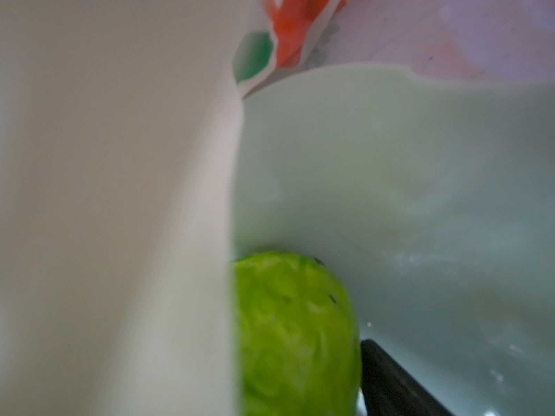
### Find out if the spot at <127, 352> is farther than 300 millimeters from the camera
No

### Find out if the spot at <336, 49> is farther than 50 millimeters from the camera
Yes

### Find out if the spot at <459, 62> is farther than 50 millimeters from the camera
Yes

